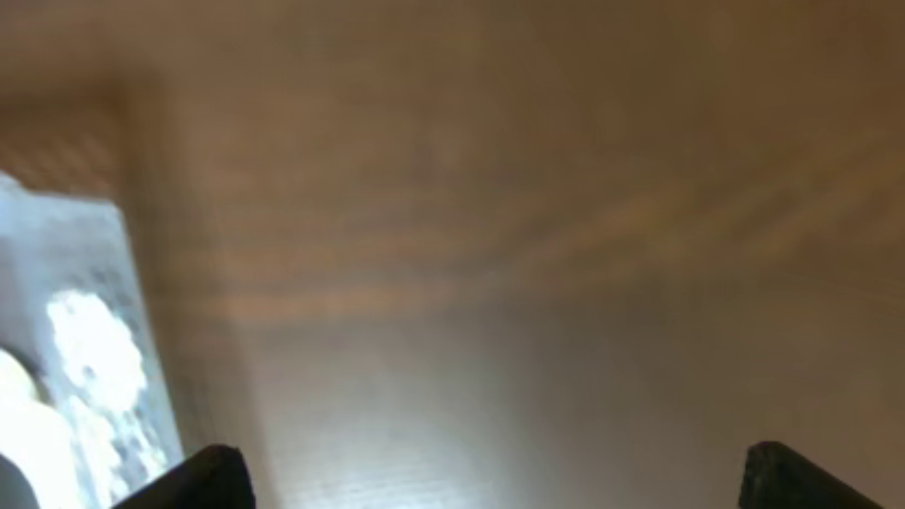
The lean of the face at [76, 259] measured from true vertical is 8°.
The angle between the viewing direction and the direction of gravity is 7°.
